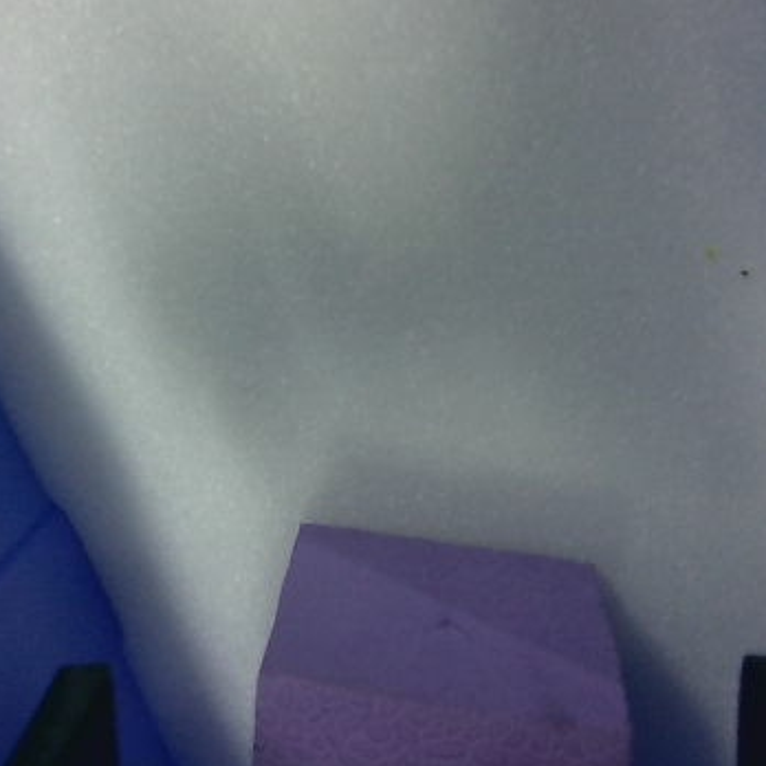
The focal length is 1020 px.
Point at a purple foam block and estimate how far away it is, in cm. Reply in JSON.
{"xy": [439, 696], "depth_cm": 15.4}
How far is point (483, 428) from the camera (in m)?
0.202
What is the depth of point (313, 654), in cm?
16.2
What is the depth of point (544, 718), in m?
0.151
